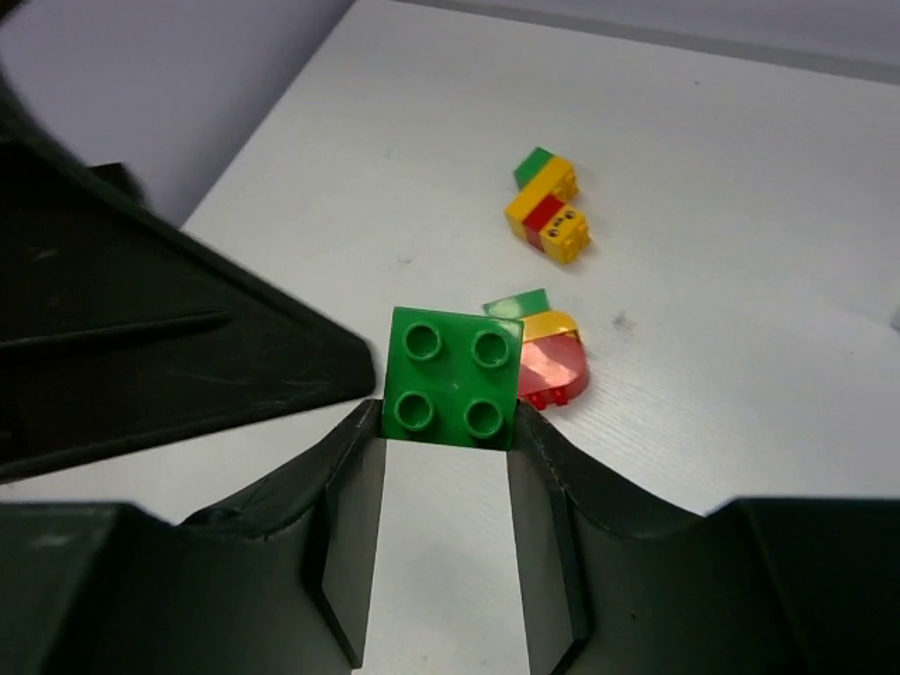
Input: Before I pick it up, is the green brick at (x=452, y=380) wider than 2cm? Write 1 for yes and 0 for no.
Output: 1
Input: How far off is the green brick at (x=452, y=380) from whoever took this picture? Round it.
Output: 13cm
